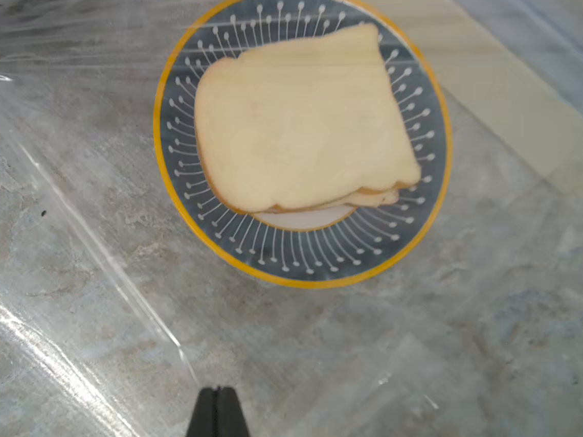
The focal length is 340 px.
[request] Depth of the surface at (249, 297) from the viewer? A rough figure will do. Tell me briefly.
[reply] In camera coordinates, the surface at (249, 297) has a depth of 10in.
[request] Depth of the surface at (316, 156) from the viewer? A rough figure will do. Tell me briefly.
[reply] In camera coordinates, the surface at (316, 156) has a depth of 9in.
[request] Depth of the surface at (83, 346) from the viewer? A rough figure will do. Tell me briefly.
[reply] In camera coordinates, the surface at (83, 346) has a depth of 8in.
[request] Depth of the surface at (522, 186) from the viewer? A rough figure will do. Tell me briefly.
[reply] In camera coordinates, the surface at (522, 186) has a depth of 13in.
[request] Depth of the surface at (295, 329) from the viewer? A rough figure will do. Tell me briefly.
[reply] In camera coordinates, the surface at (295, 329) has a depth of 10in.
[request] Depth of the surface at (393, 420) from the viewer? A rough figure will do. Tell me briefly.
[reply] In camera coordinates, the surface at (393, 420) has a depth of 10in.
